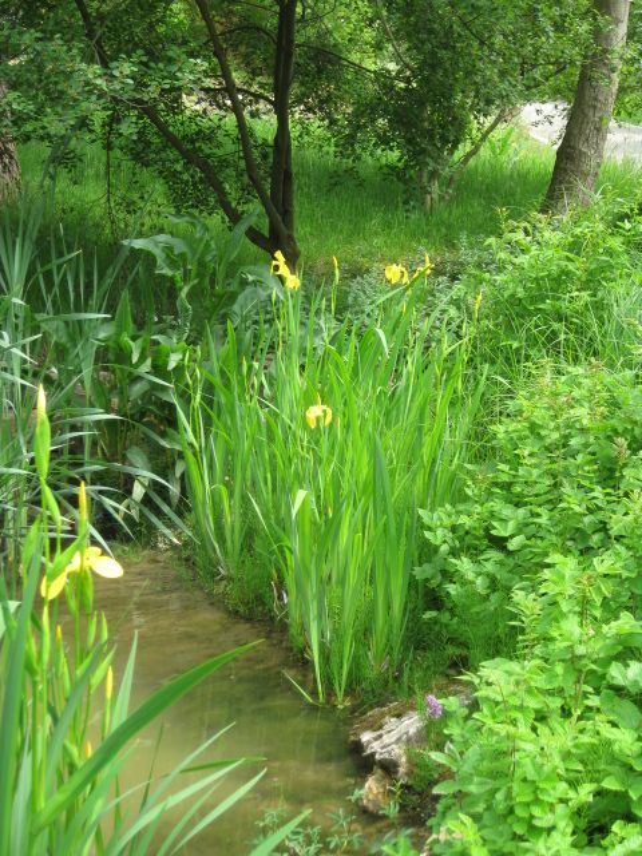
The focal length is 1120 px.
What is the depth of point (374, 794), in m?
2.85
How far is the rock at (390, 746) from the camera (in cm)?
298.6
